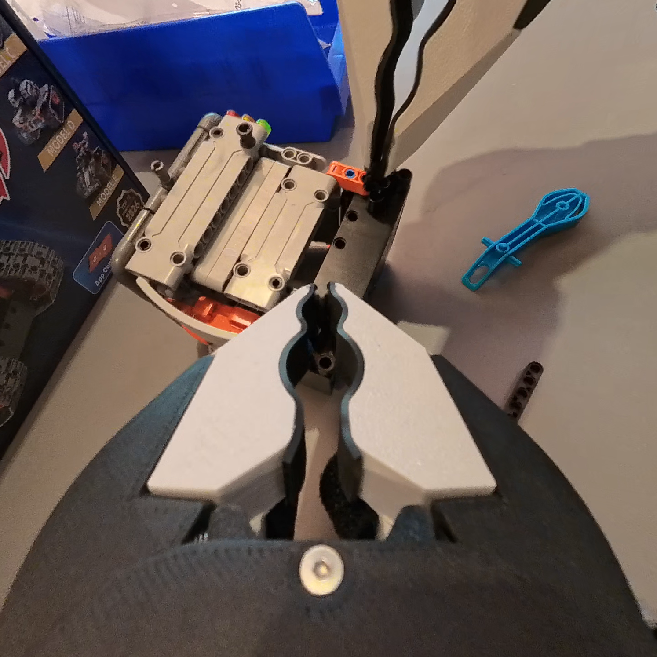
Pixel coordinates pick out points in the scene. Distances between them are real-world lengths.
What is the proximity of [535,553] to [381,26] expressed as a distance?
14.5cm

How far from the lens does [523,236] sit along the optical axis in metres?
0.218

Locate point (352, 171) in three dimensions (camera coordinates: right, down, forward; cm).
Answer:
(1.1, -7.4, 16.7)

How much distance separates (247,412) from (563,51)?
0.404 meters

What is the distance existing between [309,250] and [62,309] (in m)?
0.193

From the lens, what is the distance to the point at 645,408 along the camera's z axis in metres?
0.177

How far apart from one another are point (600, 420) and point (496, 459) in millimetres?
151

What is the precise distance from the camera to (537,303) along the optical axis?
8.27 inches

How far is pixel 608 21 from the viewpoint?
0.308 meters

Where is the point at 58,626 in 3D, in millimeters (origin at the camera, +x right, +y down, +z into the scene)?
(-34, 37, 44)

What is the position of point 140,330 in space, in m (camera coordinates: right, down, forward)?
(-0.135, 0.001, 0.252)

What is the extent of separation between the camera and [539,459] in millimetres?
69

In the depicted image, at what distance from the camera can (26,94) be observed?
0.197 m

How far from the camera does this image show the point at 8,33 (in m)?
0.184

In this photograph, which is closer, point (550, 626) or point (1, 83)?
point (550, 626)

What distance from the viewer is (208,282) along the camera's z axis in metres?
0.152

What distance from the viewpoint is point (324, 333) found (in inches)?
5.58

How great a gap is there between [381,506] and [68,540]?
0.177 feet

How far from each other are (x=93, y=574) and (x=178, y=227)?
0.436 ft
